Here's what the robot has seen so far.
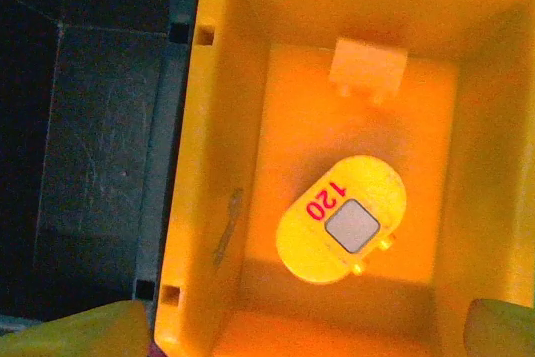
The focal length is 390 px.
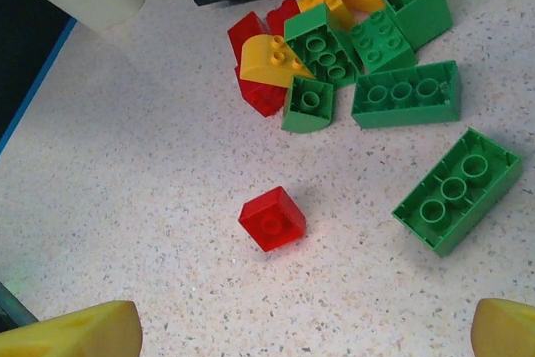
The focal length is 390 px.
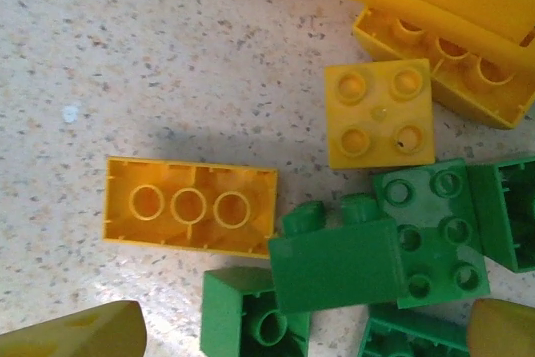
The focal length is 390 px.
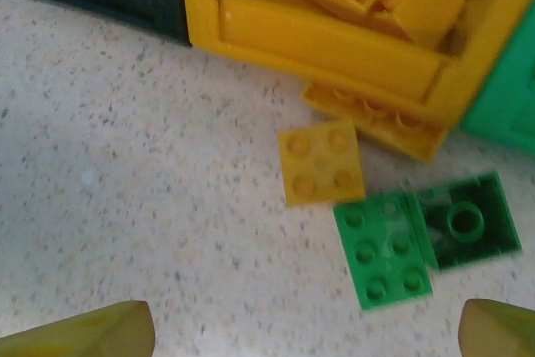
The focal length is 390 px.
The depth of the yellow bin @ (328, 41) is 153 mm.
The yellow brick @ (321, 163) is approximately 31 mm in width.
